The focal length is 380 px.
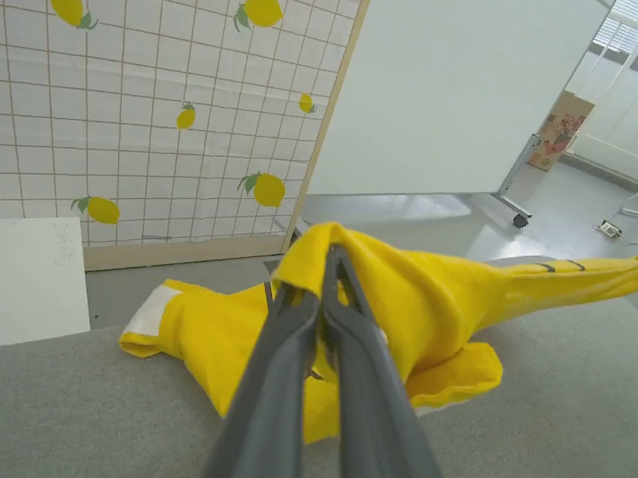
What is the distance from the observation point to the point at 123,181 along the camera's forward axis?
683 mm

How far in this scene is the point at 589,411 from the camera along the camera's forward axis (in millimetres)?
366

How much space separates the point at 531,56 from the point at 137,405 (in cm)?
148.5

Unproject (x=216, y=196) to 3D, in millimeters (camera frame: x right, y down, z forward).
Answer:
(-218, -91, 806)

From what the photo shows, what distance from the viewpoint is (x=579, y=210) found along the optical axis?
7.075ft

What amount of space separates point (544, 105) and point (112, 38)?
5.032ft

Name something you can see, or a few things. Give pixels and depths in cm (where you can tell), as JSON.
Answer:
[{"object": "yellow T-shirt", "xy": [430, 299]}, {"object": "sleeve", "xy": [172, 331], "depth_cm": 29.1}]

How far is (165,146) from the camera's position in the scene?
68.1 cm

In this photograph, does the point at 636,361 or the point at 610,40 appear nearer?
the point at 636,361

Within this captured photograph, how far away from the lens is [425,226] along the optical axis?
1.45 meters

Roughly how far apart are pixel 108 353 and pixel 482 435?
0.30 m

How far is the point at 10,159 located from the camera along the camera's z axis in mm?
567

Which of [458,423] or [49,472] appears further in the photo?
[458,423]

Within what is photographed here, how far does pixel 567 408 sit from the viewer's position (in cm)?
35.9

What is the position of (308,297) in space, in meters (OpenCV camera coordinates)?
(-0.002, 0.013, 0.085)

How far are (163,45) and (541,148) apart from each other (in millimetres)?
2676

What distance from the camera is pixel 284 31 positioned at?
25.85 inches

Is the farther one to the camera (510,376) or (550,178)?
(550,178)
